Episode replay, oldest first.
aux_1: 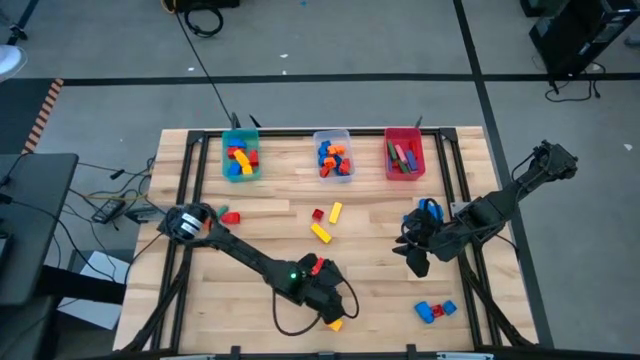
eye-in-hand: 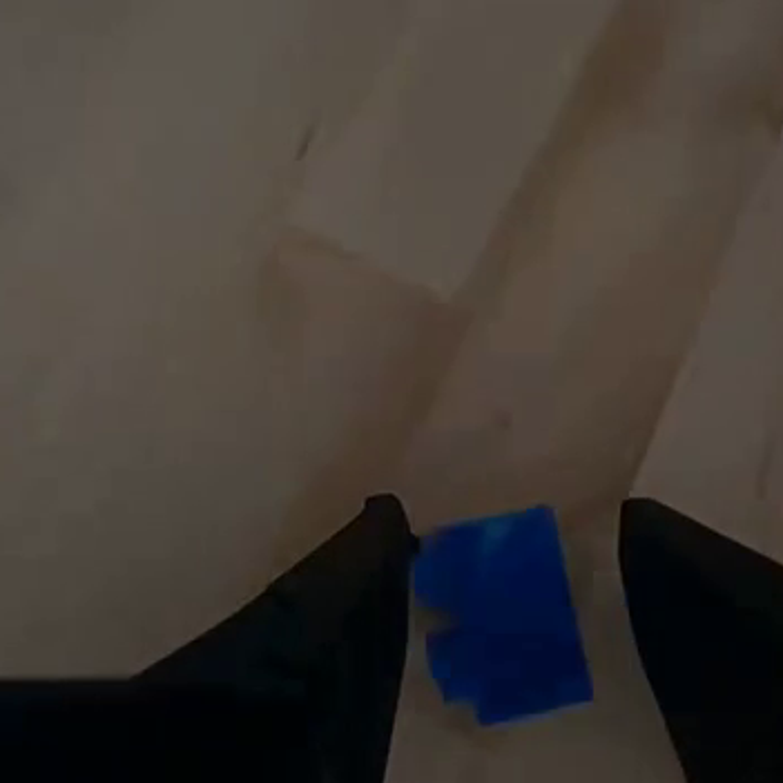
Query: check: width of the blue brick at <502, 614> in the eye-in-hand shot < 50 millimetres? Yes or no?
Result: Yes
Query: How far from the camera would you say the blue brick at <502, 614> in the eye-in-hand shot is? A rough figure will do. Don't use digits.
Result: One hundred eighteen millimetres
